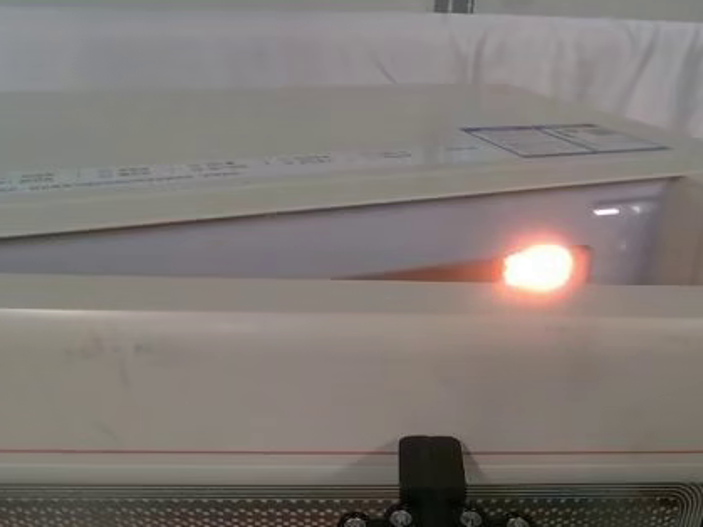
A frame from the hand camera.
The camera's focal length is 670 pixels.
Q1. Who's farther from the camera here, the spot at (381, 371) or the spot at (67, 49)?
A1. The spot at (67, 49).

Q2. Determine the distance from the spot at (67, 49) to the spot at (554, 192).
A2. About 39.2 centimetres.

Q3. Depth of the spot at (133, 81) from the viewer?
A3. About 51.2 centimetres.

